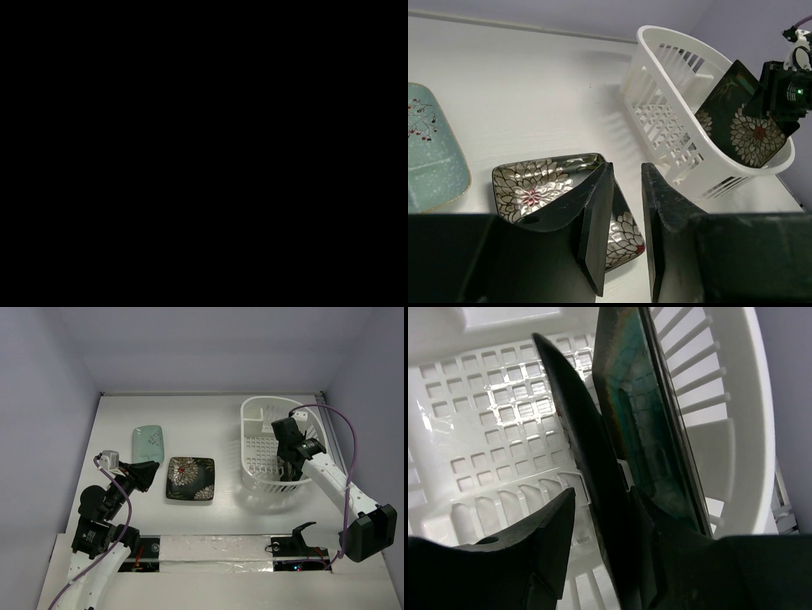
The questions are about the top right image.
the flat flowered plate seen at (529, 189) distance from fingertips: 12 inches
